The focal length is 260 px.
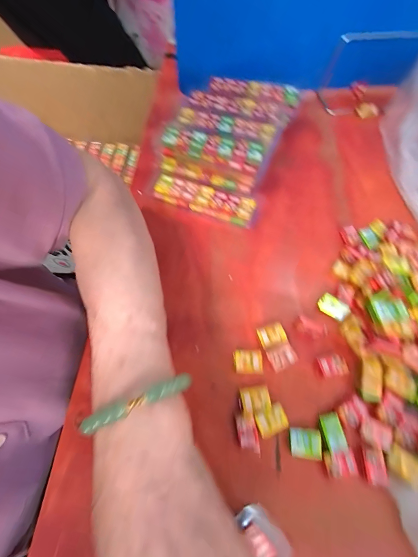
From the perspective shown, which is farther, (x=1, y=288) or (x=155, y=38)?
(x=155, y=38)

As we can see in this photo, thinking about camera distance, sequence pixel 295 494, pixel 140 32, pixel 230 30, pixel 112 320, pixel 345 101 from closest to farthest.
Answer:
pixel 112 320, pixel 295 494, pixel 230 30, pixel 345 101, pixel 140 32

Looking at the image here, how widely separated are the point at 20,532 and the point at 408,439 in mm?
334

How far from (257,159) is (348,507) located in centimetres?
33.7

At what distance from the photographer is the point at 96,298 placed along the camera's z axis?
0.604 feet

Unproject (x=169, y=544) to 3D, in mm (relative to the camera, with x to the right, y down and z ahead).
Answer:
(-21, 140, 137)

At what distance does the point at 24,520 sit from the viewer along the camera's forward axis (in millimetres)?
220

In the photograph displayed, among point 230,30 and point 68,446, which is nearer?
point 68,446

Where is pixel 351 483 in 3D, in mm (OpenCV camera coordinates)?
(115, 166, 209)

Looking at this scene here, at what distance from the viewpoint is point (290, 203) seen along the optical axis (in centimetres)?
33.1

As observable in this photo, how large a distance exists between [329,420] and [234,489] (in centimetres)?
9.5

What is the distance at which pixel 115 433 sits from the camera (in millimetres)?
152

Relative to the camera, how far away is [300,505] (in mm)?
207

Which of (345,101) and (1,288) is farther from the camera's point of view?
(345,101)

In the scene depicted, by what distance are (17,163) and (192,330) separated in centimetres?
18.6

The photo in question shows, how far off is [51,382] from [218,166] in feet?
0.932

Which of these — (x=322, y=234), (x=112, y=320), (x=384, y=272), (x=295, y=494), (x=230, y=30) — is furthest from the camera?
(x=230, y=30)

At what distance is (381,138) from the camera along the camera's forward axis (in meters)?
0.369

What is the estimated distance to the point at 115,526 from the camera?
14.2 cm

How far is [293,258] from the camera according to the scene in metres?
0.295

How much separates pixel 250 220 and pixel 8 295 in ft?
0.823

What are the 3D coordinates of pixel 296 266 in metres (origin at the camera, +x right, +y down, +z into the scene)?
(0.097, -0.013, 0.290)

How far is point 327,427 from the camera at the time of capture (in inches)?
8.63
